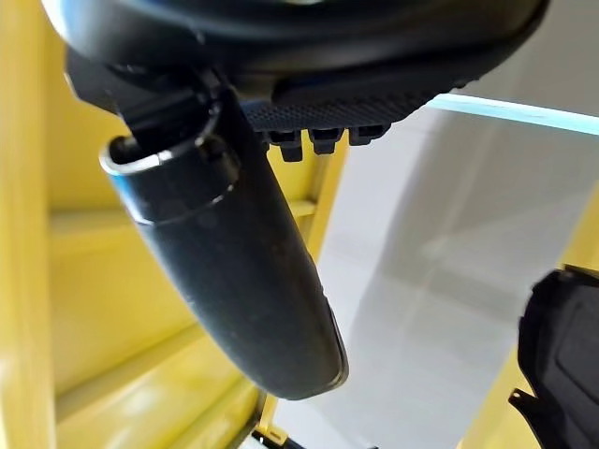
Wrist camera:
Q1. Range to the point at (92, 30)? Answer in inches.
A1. about 1.6 in

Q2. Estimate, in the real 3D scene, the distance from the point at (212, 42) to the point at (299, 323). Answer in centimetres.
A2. about 6.2 cm

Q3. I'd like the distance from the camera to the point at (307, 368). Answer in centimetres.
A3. about 8.3 cm

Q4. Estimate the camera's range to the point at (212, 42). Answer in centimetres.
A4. about 4.4 cm

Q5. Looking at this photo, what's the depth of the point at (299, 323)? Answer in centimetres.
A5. about 7.3 cm

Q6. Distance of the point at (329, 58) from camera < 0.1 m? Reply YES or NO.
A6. YES

